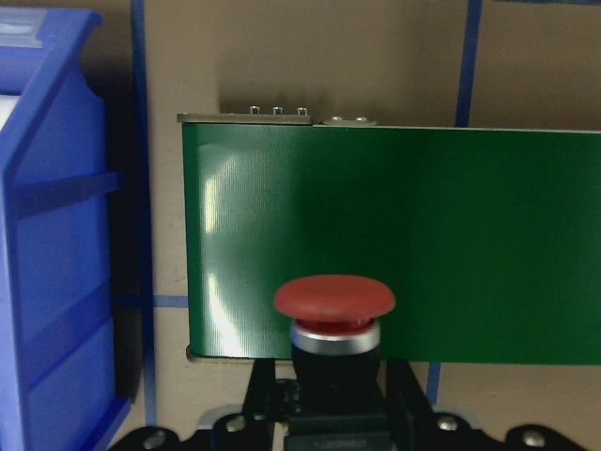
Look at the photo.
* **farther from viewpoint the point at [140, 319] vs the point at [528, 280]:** point at [140, 319]
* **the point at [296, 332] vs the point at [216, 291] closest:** point at [296, 332]
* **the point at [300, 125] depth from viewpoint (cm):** 26.0
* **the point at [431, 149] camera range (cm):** 26.2
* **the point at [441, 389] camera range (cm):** 37.1
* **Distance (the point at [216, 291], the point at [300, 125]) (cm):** 11.7
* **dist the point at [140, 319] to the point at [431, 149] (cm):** 26.4
